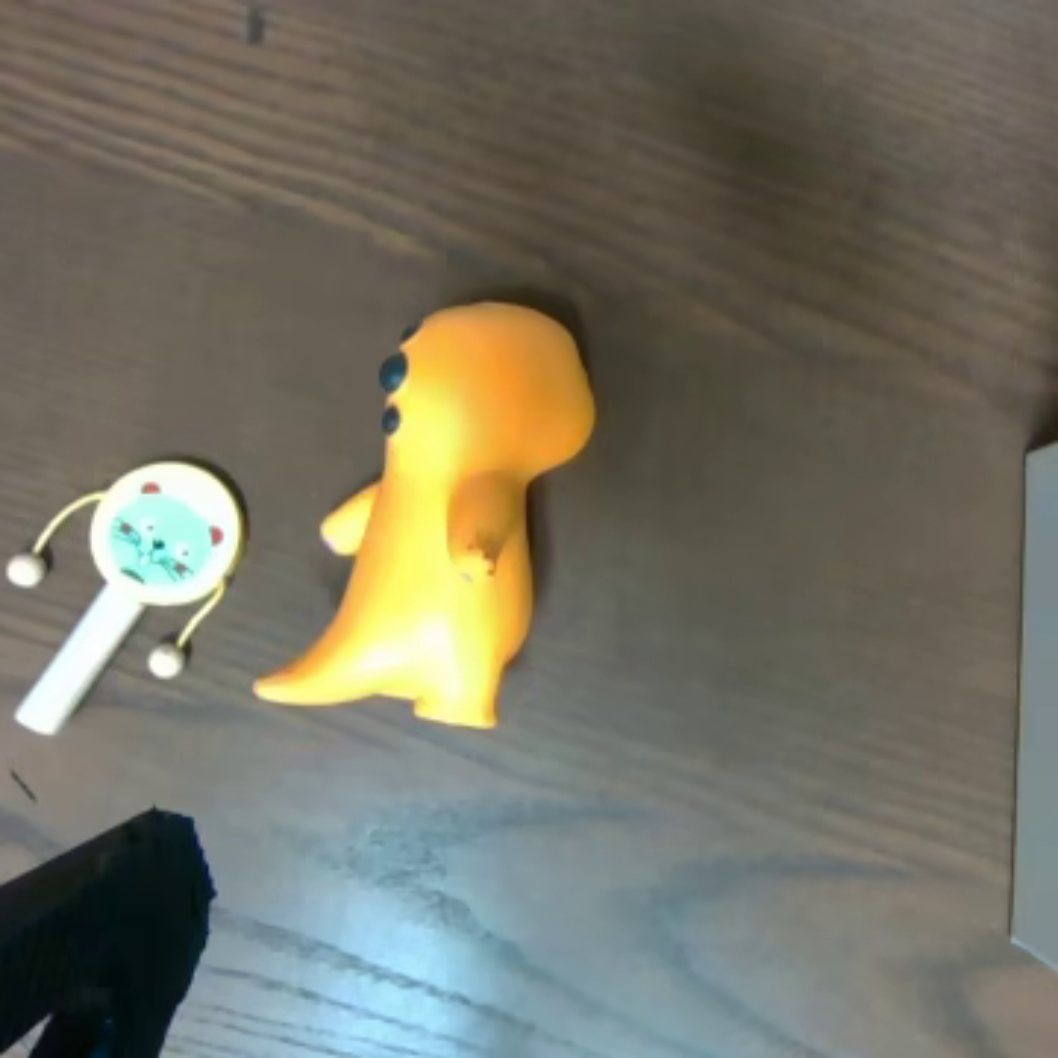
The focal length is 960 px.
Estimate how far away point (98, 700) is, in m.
0.33
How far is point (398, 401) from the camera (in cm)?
30.0
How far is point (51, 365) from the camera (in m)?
0.34
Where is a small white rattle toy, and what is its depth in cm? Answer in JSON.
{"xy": [168, 518], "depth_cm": 33.5}
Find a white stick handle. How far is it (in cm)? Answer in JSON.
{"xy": [101, 630], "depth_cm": 32.8}
